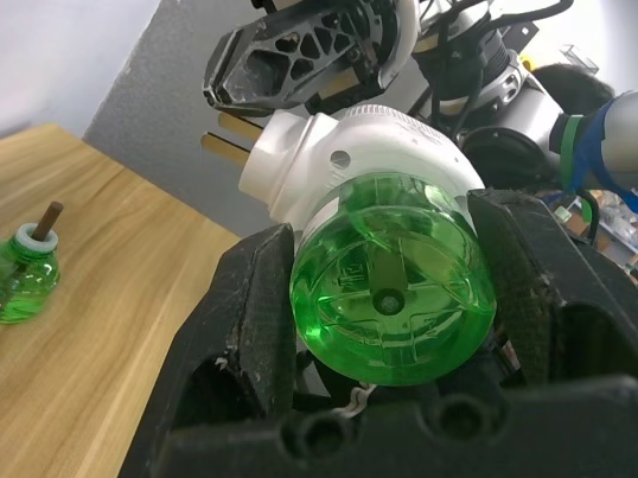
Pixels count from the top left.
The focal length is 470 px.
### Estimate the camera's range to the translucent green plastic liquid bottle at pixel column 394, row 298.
9.8 cm

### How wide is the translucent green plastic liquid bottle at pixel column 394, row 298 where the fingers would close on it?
4.0 cm

